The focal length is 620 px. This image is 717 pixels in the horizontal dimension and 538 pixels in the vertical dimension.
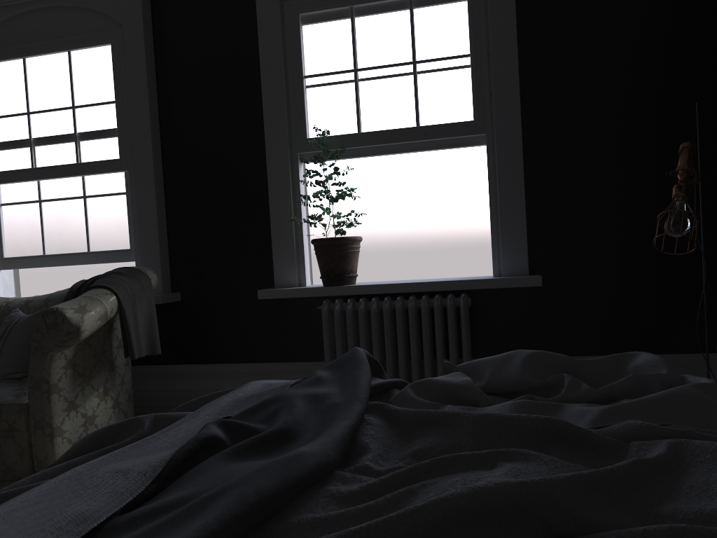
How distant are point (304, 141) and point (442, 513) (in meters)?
3.94

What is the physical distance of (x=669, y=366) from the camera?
1.58 metres

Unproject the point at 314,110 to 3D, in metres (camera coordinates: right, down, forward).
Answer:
(-0.32, -1.26, 4.57)

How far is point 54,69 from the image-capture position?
504 centimetres

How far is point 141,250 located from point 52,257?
0.89 meters

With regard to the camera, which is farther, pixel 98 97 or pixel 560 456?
pixel 98 97

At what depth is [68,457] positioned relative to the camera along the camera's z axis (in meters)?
1.55

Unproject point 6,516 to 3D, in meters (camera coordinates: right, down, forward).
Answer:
(-0.52, 0.35, 0.92)

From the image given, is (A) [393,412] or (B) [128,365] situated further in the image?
(B) [128,365]

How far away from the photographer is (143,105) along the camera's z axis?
4.82m

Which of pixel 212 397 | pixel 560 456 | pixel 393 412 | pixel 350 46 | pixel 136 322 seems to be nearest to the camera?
pixel 560 456

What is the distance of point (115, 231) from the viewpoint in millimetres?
5054

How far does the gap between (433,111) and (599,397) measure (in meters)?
3.21

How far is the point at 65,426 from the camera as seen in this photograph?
3439 millimetres

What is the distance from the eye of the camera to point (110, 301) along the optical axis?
354cm

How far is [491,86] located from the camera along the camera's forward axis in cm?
427

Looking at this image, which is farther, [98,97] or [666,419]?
[98,97]

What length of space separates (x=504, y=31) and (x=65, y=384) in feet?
11.6

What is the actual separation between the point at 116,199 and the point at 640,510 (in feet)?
15.8

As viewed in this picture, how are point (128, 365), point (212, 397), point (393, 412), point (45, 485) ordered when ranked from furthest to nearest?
point (128, 365)
point (212, 397)
point (393, 412)
point (45, 485)

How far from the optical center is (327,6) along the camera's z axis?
14.7 ft

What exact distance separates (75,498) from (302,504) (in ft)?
1.29

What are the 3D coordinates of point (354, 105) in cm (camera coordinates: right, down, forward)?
(-3, -127, 450)
